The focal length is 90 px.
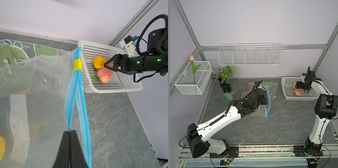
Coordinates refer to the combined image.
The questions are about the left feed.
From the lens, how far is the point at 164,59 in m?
0.319

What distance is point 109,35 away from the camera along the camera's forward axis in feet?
2.315

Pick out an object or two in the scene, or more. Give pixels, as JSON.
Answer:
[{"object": "zip-top bag", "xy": [42, 90]}]

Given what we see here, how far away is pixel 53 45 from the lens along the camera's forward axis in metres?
0.506

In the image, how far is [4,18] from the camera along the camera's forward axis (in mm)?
377

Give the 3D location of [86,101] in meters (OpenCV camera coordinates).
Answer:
(0.009, 0.078, 0.463)

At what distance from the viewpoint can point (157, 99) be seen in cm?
59.2

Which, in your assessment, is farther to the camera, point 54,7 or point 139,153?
point 139,153

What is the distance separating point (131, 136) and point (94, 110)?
0.750 ft

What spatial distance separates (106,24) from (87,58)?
0.234m

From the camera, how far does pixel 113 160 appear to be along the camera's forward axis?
16.21 inches

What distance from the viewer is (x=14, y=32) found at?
1.340 feet

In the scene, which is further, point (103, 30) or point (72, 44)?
point (103, 30)

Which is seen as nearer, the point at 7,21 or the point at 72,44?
the point at 7,21

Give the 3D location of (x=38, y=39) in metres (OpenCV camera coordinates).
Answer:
(-0.244, -0.225, 0.469)

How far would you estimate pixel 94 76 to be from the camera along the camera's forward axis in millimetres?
558

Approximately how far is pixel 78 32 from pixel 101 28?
0.147 metres

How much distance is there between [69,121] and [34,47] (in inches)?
12.42
